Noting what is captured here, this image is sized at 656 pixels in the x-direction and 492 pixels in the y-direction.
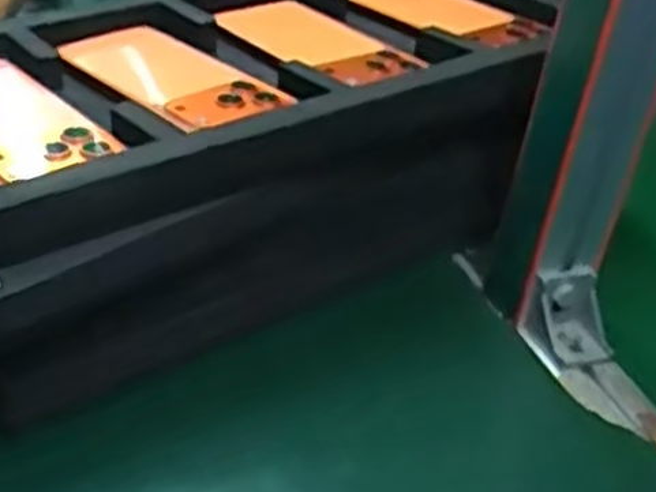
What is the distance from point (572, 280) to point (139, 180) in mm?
269

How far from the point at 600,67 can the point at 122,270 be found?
0.856 feet

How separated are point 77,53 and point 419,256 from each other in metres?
0.259

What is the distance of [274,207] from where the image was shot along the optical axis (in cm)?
51.7

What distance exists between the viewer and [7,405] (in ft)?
1.492

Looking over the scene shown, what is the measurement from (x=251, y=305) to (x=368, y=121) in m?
0.123

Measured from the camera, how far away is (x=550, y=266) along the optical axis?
0.571 meters

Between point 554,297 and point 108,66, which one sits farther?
point 108,66

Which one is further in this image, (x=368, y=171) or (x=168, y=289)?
(x=368, y=171)

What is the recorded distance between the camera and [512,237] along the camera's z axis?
1.933 feet

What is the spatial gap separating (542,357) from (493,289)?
53mm

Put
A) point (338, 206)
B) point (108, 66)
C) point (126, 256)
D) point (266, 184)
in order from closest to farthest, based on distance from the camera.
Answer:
point (126, 256) → point (266, 184) → point (338, 206) → point (108, 66)

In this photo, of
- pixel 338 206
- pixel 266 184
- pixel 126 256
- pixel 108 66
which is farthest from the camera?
pixel 108 66

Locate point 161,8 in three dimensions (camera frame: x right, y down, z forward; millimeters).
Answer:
(-111, -160, 636)

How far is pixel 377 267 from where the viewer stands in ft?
2.010

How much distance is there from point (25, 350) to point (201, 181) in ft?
0.393

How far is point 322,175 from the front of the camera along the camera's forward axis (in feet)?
1.753

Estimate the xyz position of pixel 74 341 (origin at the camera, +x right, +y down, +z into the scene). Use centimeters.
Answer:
(-12.5, 4.7, 46.1)

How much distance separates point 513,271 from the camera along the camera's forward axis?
0.585 metres

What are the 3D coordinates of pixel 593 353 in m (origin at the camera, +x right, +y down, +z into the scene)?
(0.151, 0.062, 0.579)

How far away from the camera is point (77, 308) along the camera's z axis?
1.451 feet

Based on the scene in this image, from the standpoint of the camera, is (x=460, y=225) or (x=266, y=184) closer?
(x=266, y=184)

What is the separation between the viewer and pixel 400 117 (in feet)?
1.830
